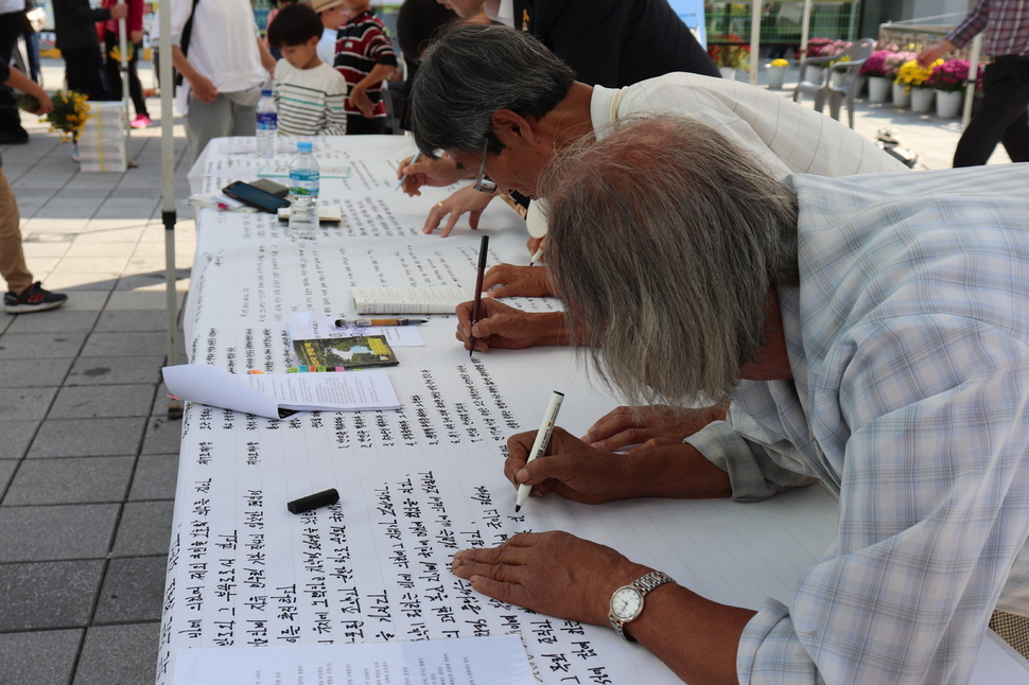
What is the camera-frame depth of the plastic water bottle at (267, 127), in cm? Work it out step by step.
Edge pixels: (267, 89), (265, 157)
Real size across the line of sight ~ 33.2 cm
Apparent size = sqrt((267 - 265)**2 + (157 - 89)**2) = 68 px
Focal length ~ 910 px
Depth = focal length * real size / apparent size = 910 * 33.2 / 68 = 444.3 cm
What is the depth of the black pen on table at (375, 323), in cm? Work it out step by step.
Edge pixels: (335, 323), (427, 322)
Real size across the line of sight ~ 18.9 cm
Apparent size = sqrt((427 - 335)**2 + (323 - 322)**2) = 92 px
Depth = focal length * real size / apparent size = 910 * 18.9 / 92 = 186.9 cm
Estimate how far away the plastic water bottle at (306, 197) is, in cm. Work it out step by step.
Edge pixels: (304, 141), (304, 241)
Real size across the line of sight ~ 28.5 cm
Apparent size = 241 - 141 = 100 px
Depth = focal length * real size / apparent size = 910 * 28.5 / 100 = 259.4 cm
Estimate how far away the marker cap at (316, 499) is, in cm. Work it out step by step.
Edge pixels: (288, 509), (339, 494)
Real size across the line of sight ~ 6.9 cm
Apparent size = sqrt((339 - 288)**2 + (509 - 494)**2) = 53 px
Depth = focal length * real size / apparent size = 910 * 6.9 / 53 = 118.5 cm
